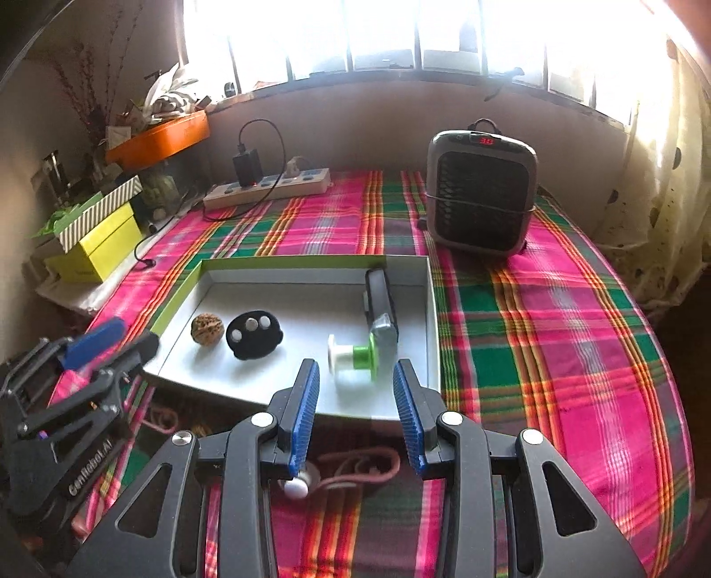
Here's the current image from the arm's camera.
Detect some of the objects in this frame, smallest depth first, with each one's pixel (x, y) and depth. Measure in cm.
pink cable: [357, 459]; 14.0 cm
pink cable: [164, 420]; 15.9 cm
green and white spool: [341, 357]; 17.7 cm
black oval object: [257, 343]; 20.6 cm
black portable heater: [481, 186]; 22.9 cm
white shallow box: [312, 298]; 25.7 cm
orange tray: [149, 147]; 38.5 cm
white power strip: [313, 182]; 43.6 cm
black power adapter: [248, 168]; 44.4 cm

